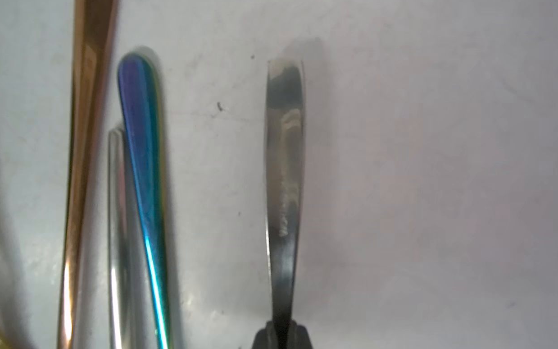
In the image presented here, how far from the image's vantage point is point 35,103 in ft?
0.29

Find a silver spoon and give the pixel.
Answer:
(285, 163)

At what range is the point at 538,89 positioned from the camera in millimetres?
90

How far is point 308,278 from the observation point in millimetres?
102

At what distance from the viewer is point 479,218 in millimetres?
98

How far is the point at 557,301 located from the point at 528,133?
58 mm

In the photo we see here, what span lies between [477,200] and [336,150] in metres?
0.05

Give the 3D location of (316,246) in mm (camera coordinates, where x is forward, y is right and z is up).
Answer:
(99, 12, -22)

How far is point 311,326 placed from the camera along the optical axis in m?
0.10

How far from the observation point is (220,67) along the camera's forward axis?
0.289 ft

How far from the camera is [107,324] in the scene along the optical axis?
0.344ft

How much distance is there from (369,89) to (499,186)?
0.05 metres

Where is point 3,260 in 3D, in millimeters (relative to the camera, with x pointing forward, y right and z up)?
(100, -90, -26)

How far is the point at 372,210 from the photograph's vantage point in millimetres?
97

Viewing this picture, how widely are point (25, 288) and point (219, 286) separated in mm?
65
